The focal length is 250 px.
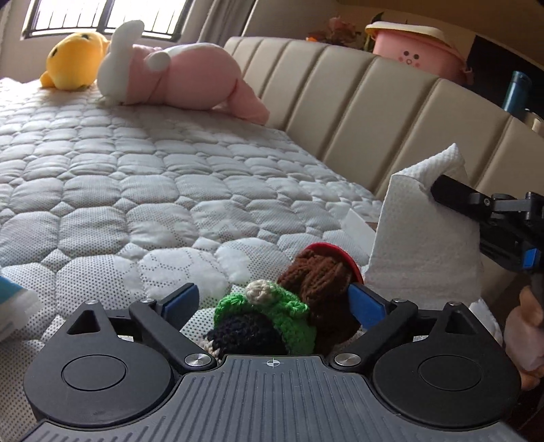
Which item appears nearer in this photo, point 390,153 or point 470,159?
point 470,159

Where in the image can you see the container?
(326,251)

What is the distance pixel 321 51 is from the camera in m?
0.638

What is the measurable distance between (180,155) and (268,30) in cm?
119.5

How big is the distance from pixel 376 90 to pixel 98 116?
2.108ft

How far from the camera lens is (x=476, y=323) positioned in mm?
66

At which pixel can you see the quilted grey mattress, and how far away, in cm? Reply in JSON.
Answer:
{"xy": [143, 177], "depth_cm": 29.0}

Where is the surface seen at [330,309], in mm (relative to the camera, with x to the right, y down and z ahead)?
(33, 49, 137)

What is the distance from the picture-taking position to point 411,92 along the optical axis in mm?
454

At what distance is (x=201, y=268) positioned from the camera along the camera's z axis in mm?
204

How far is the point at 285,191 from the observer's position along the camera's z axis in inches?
15.14

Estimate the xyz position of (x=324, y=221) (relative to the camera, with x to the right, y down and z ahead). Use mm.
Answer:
(74, -4, 353)

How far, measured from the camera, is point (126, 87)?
0.471 m

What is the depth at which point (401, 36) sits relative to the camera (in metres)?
0.530

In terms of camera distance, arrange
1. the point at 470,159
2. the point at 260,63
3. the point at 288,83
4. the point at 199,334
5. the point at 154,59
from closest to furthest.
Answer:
1. the point at 199,334
2. the point at 470,159
3. the point at 154,59
4. the point at 288,83
5. the point at 260,63

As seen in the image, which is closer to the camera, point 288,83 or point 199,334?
point 199,334

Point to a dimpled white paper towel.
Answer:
(418, 224)

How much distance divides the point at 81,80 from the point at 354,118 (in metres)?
0.838

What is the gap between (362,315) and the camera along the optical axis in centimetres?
11.5

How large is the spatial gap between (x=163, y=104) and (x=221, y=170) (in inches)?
15.26
